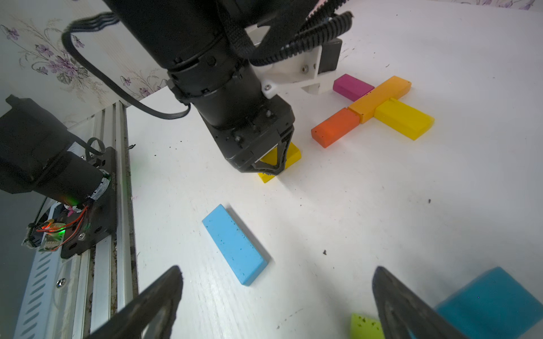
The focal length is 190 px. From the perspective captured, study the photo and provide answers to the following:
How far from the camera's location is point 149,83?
531mm

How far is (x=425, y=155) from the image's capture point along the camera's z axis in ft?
0.712

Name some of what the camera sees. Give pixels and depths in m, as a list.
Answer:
- amber block [379,98]: 0.267 m
- magenta block [351,86]: 0.298 m

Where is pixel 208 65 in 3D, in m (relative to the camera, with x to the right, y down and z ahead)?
(-0.041, -0.061, 0.121)

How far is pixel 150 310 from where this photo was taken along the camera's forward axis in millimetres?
73

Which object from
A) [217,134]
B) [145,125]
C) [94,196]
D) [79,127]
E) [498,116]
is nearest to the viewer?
[217,134]

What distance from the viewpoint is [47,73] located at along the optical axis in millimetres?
423

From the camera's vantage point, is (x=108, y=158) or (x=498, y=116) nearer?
(x=498, y=116)

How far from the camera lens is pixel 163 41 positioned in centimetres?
10.7

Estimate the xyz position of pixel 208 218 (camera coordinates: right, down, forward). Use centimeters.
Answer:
(-7.6, 5.5, 22.3)

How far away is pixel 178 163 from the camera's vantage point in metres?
0.312

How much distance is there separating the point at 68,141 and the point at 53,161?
3.0cm

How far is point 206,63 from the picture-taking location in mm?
120

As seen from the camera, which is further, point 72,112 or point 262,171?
point 72,112

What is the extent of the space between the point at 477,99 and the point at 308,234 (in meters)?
0.272

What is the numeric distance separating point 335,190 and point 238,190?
0.400 ft

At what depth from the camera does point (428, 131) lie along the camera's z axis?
0.765 ft

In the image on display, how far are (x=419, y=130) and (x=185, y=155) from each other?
334 millimetres
